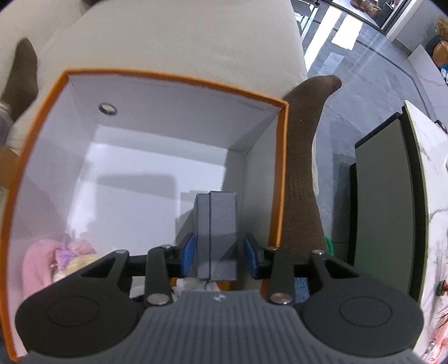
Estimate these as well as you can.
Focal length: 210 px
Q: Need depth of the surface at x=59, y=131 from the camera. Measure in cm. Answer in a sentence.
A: Relative to the camera, the surface at x=59, y=131 sits at a depth of 15.8 cm.
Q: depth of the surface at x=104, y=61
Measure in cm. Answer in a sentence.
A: In this image, the depth of the surface at x=104, y=61 is roughly 27.4 cm.
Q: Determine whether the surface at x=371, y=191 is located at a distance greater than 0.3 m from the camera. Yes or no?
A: Yes
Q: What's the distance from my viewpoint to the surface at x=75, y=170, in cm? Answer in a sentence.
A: The z-distance from the camera to the surface at x=75, y=170 is 21.2 cm.
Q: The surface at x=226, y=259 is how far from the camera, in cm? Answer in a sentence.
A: Along the camera's viewing axis, the surface at x=226, y=259 is 13.2 cm out.
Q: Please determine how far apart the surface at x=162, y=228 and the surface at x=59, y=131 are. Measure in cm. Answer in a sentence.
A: Measured point to point, the surface at x=162, y=228 and the surface at x=59, y=131 are 16.0 cm apart.
